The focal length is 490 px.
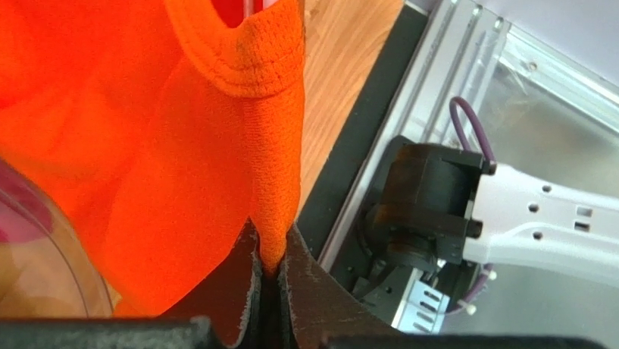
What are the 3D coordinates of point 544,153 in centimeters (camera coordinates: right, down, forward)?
(26.3, -2.4, 57.0)

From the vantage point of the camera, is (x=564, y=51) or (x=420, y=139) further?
(x=564, y=51)

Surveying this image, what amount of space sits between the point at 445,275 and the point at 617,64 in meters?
0.335

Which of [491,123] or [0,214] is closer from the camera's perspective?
[0,214]

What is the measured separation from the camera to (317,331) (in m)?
0.072

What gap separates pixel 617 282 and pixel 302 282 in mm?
298

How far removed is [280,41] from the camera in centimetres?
9.7

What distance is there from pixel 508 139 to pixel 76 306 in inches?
18.57

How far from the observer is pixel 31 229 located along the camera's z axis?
1.305 feet

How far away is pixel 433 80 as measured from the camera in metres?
0.556

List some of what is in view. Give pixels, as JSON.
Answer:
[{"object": "shirt", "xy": [101, 94]}]

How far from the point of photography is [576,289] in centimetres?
52.7

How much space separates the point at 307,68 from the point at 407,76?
0.115m

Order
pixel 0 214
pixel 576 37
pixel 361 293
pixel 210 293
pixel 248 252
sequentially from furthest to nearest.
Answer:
pixel 576 37
pixel 361 293
pixel 0 214
pixel 248 252
pixel 210 293

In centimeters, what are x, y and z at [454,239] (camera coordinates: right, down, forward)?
(9.7, 4.4, 34.0)

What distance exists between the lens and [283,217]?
0.371 ft

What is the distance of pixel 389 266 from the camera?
466mm

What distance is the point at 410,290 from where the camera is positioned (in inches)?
18.92
